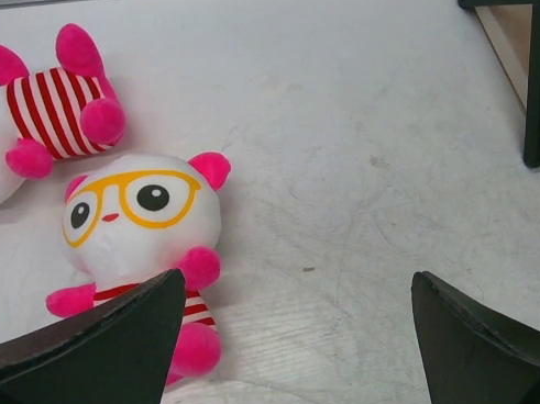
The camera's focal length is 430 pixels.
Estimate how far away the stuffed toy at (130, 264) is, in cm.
32.9
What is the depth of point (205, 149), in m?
0.422
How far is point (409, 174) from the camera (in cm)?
42.6
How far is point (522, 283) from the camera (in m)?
0.393
